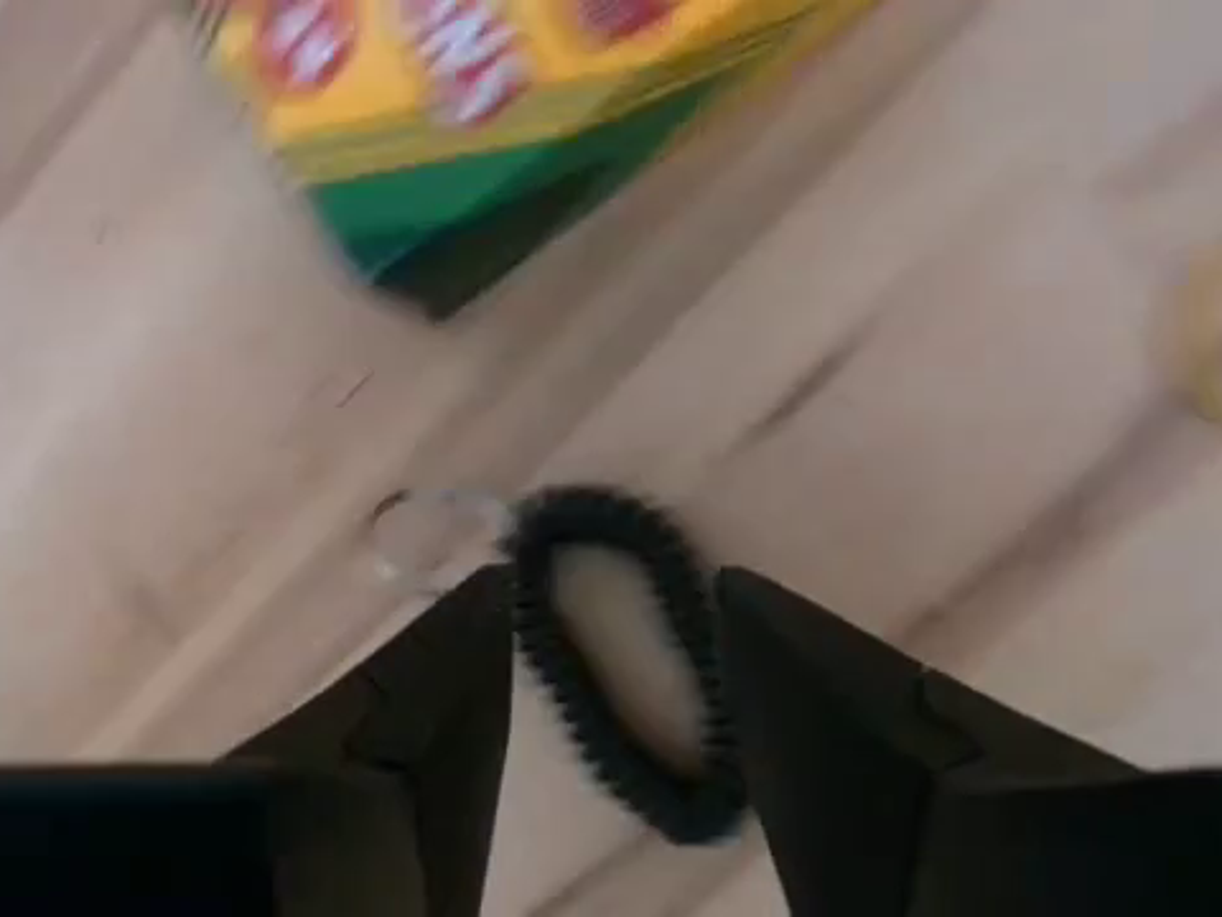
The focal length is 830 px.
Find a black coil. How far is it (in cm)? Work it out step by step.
Location: (568, 518)
Endpoints: (588, 487), (652, 825)
Span in the image = √((652 - 588)² + (825 - 487)²) = 344 px
Physical span ≈ 5.5 cm
Distance = focal length × physical span / span in the image = 830 × 5.5 / 344 = 13.3 cm
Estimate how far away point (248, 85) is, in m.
0.12
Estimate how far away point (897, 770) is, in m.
0.06
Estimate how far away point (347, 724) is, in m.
0.07
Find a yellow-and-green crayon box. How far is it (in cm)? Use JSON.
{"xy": [462, 113], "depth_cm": 11.2}
